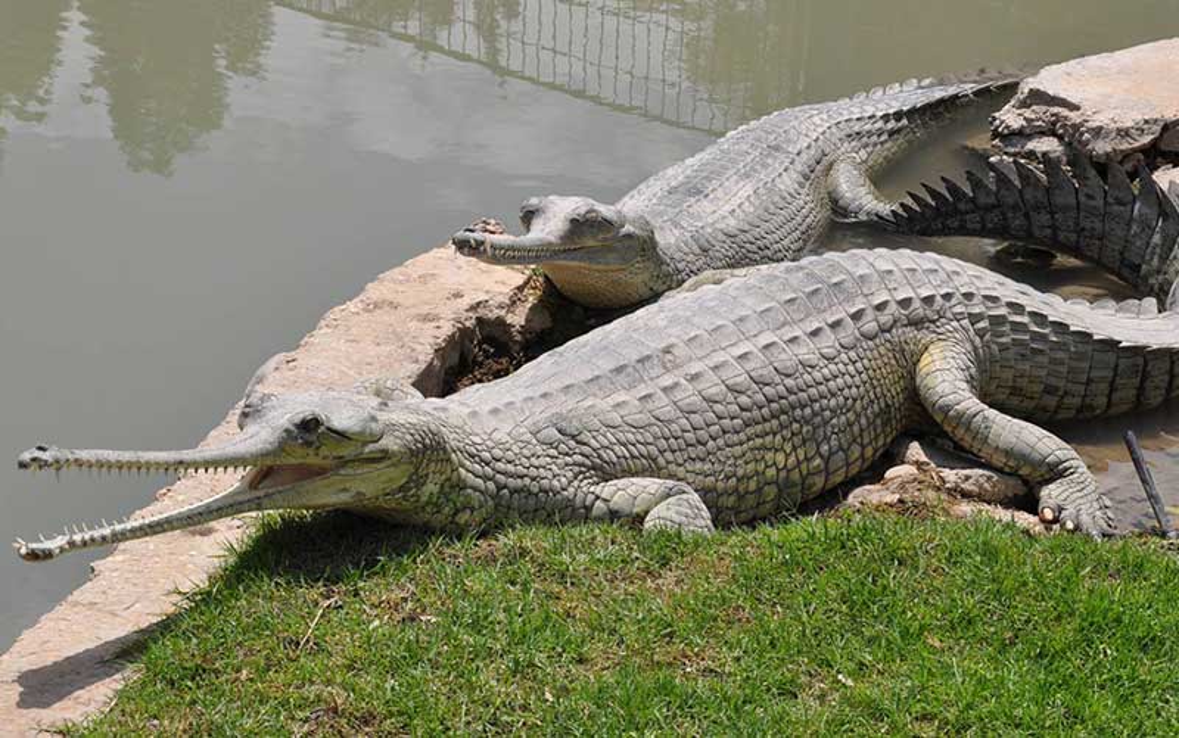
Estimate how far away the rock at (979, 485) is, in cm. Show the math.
Edge pixels: (939, 473), (1029, 494)
True span ≈ 37.7 cm
Span in pixels = √((1029 - 939)² + (494 - 473)²) = 92 px
Focal length ≈ 1390 px
Distance from the camera = focal length · true span / span in pixels = 1390 · 37.7 / 92 = 569.6 cm
